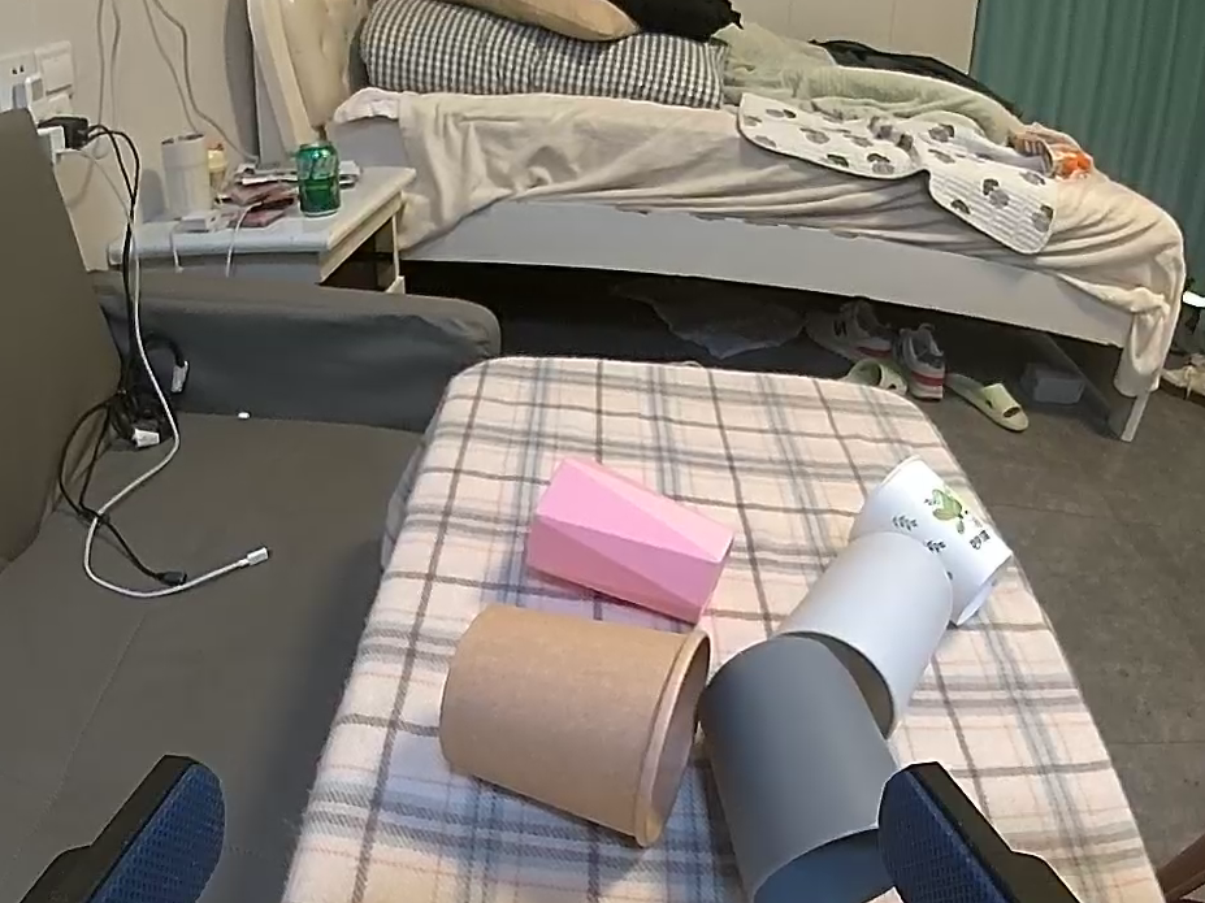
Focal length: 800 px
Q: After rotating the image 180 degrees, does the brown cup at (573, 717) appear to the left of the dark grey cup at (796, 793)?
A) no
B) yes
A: A
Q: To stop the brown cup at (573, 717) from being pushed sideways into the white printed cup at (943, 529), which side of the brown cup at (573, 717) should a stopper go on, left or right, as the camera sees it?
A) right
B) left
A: A
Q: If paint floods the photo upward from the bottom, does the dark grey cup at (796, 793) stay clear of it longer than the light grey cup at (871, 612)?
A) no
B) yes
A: A
